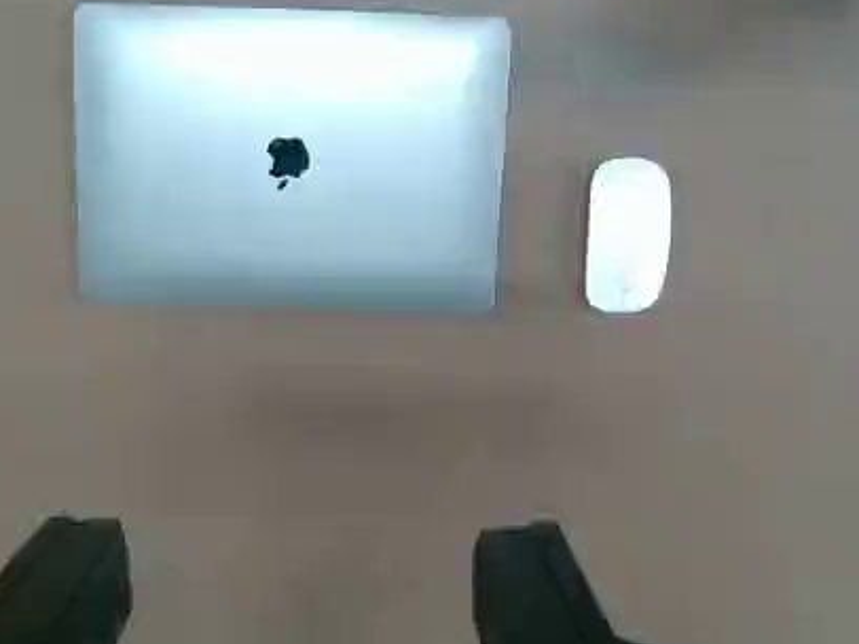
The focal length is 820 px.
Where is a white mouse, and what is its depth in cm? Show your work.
Position in the image: (629, 195)
Endpoints: (628, 157), (628, 312)
Size in pixels = 312 − 157 = 155 px
True size ≈ 11.3 cm
Depth = focal length × true size ÷ size in pixels = 820 × 11.3 ÷ 155 = 59.8 cm
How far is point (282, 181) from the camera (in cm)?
58.6
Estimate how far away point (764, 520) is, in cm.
64.1
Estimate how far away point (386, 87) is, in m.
0.574
